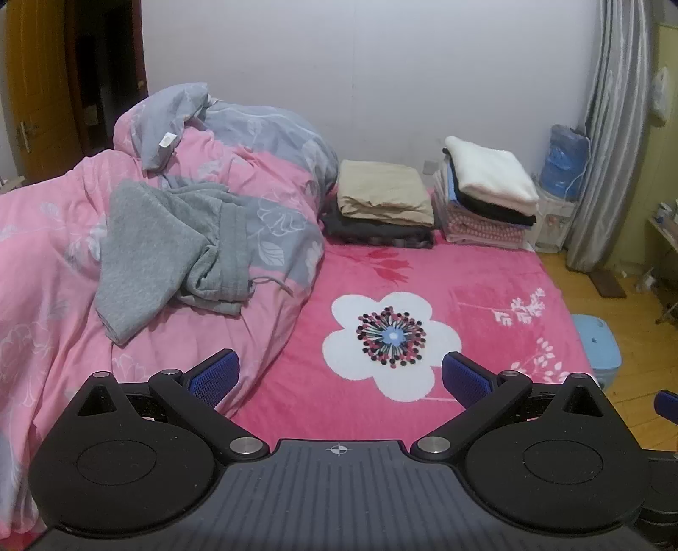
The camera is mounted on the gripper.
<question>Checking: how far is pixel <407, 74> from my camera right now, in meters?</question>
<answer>1.31 meters.</answer>
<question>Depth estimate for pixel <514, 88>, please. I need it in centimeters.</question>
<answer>126 centimeters.</answer>
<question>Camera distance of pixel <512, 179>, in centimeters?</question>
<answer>68 centimeters.</answer>
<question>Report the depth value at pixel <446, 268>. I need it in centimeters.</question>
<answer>72 centimeters.</answer>
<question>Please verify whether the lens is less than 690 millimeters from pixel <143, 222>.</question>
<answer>Yes.</answer>
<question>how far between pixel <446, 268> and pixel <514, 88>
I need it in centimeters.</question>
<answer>130 centimeters.</answer>
